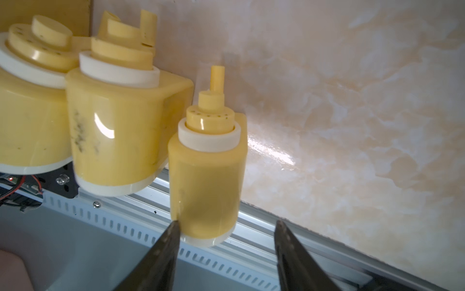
Operator: How far would my fingertips travel in a straight line to get to the yellow sharpener at column 206, row 176? (Unit: m) Leave out the unit.
Robot: 0.04
Operator: lateral offset of the rail at column 253, row 228 from the gripper fingers? (Unit: m) Leave out the unit. Count right as positive.
Robot: +0.03
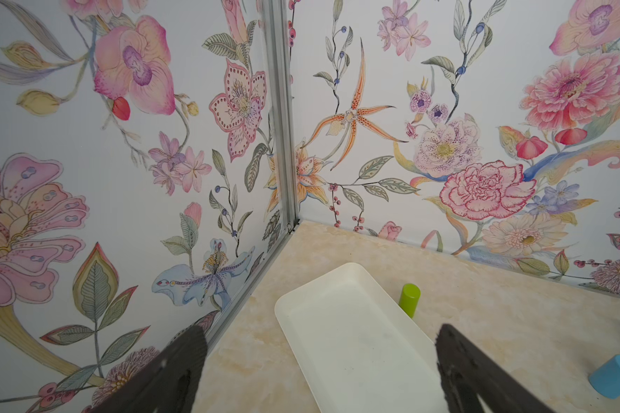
Operator: How far would my fingertips travel in a straight line to get to the small green cylinder? (Unit: m) Leave out the unit.
Robot: 0.36
